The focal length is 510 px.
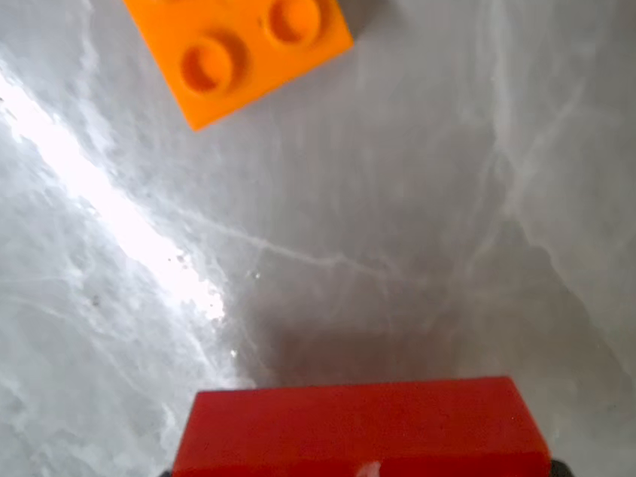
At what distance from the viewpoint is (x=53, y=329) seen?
12.3cm

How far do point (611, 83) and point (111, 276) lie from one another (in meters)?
0.117

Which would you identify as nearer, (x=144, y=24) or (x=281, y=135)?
(x=144, y=24)

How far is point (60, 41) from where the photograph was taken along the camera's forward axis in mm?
103

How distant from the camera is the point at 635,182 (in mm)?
111

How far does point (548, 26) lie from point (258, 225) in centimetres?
7.2

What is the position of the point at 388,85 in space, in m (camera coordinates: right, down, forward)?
(0.015, -0.030, 0.105)

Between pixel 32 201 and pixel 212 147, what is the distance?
42mm

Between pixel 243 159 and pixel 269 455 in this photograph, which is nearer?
pixel 269 455

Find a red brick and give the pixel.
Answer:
(357, 426)

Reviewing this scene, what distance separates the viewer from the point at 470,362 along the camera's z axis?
12.5 centimetres

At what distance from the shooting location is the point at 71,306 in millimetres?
121

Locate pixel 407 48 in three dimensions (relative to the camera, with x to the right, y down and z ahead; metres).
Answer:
(0.019, -0.037, 0.103)

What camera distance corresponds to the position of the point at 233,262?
0.118 meters

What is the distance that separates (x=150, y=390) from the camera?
128 millimetres

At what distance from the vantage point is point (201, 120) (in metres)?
0.090

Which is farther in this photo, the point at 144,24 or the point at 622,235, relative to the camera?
the point at 622,235

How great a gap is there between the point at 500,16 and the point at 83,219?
9.8cm
